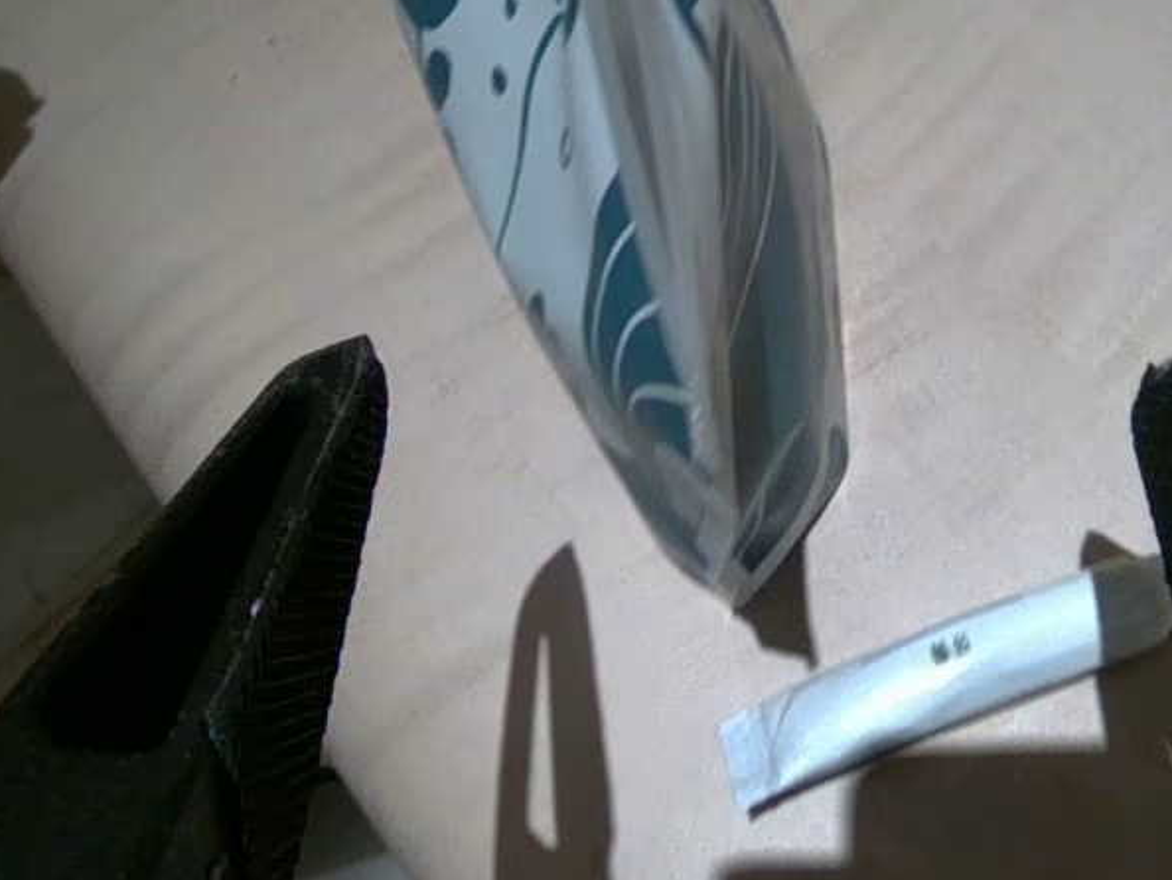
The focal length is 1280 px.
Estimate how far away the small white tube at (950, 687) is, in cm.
16.8
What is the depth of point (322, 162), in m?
0.233
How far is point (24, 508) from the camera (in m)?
1.088
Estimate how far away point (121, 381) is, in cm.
23.7
